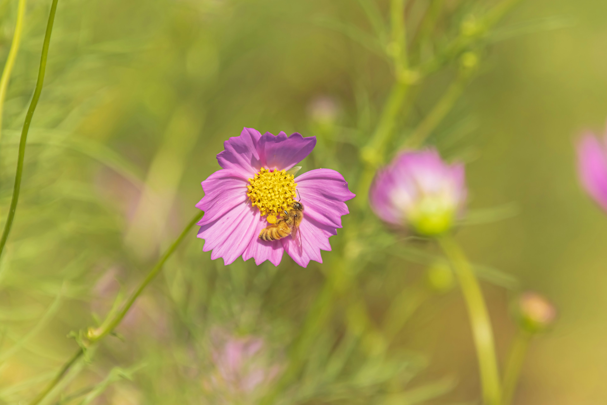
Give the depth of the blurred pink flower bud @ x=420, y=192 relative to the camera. Approximately 9.5 inches.
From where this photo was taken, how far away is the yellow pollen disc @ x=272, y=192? Its depth is about 7.5 inches.
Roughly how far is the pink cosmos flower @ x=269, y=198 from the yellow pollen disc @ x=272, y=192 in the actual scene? The distance is about 0.1 inches.
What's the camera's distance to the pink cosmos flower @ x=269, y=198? Somewhere near 7.5 inches.
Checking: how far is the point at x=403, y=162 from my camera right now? The depth is 9.8 inches.
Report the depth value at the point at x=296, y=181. About 7.5 inches from the camera.
